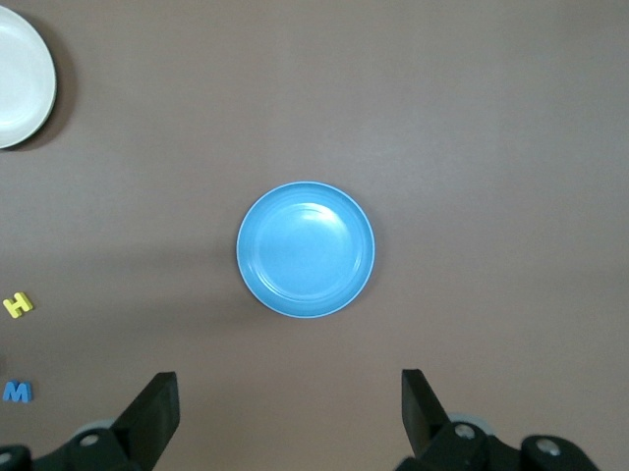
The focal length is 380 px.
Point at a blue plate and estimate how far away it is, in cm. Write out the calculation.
Position in the image: (307, 244)
Opposite edges: (237, 249), (374, 249)
Size in pixels = 374 - 237 = 137 px
Physical size ≈ 19.8 cm
Depth = focal length × physical size / size in pixels = 380 × 19.8 / 137 = 54.9 cm
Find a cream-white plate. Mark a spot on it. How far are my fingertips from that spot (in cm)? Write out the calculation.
Where the fingertips would meet: at (291, 375), depth ≈ 16.4 cm
Cream-white plate: at (27, 68), depth ≈ 54.1 cm
Ahead = object depth - fingertip depth = 54.1 - 16.4 = 37.7 cm
Right of the fingertips ≈ -40.5 cm
Down from the fingertips ≈ -30.3 cm
Straight-line distance = √(ahead² + right² + down²) = √(37.7² + (-40.5)² + (-30.3)²) = 63.1 cm
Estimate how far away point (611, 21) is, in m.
0.533
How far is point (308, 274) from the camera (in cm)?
56.3
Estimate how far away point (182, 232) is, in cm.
56.6
